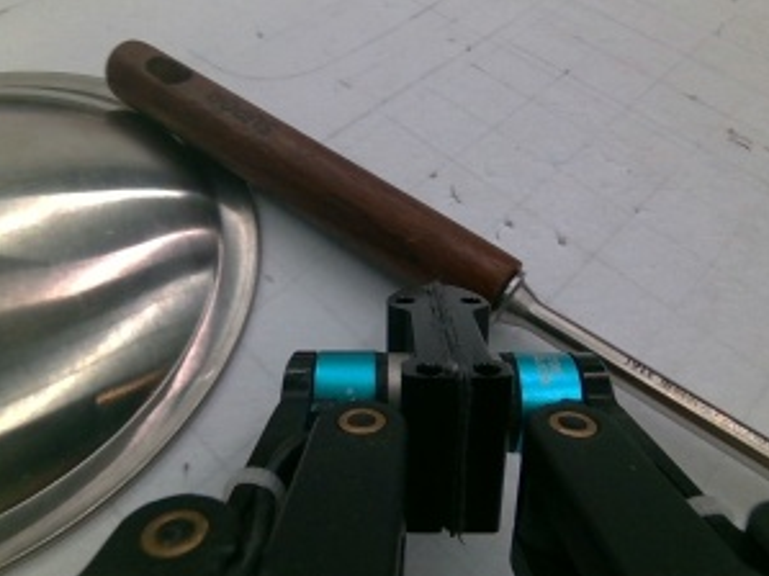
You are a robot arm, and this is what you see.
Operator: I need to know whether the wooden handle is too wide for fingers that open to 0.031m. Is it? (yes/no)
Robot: No
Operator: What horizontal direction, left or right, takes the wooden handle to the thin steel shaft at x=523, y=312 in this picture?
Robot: Right
